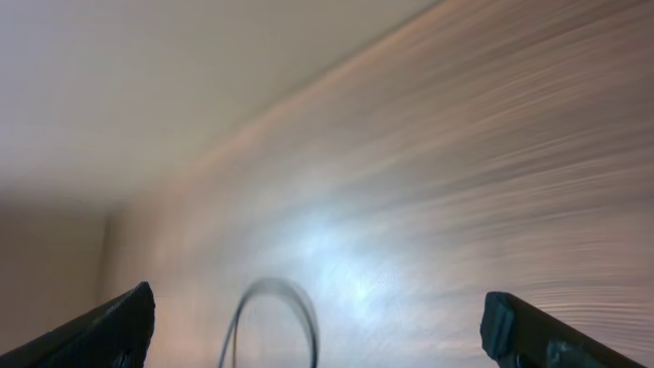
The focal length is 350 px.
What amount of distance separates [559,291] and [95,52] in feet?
1.86

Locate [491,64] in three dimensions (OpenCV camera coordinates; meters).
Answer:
(0.174, -0.126, 0.366)

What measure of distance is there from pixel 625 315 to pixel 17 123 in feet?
2.59

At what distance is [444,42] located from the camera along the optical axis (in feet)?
1.34

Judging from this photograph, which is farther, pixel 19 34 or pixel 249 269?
pixel 249 269

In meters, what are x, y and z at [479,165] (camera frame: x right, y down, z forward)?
(0.154, -0.018, 0.352)

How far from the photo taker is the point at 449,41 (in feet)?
1.32

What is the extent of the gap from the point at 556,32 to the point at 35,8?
1.757 feet

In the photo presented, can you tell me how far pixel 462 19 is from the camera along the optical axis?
0.40 meters

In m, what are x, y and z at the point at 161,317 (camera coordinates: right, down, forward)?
(-0.331, 0.266, 0.691)

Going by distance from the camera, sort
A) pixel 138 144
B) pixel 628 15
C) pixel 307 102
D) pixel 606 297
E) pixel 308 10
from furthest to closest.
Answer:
pixel 138 144, pixel 307 102, pixel 308 10, pixel 628 15, pixel 606 297

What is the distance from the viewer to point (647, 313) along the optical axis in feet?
0.83

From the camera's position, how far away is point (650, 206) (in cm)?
26.3

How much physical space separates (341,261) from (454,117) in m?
0.21

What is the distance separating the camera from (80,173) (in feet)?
2.34

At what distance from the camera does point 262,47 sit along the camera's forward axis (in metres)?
0.46

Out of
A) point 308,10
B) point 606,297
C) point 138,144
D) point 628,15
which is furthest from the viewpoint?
point 138,144

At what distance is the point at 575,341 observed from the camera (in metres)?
0.07

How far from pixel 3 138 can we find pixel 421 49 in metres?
0.68

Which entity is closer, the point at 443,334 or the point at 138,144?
the point at 443,334

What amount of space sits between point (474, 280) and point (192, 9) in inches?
16.47

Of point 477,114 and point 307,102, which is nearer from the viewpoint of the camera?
point 477,114

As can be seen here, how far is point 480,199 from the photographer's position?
34.4cm
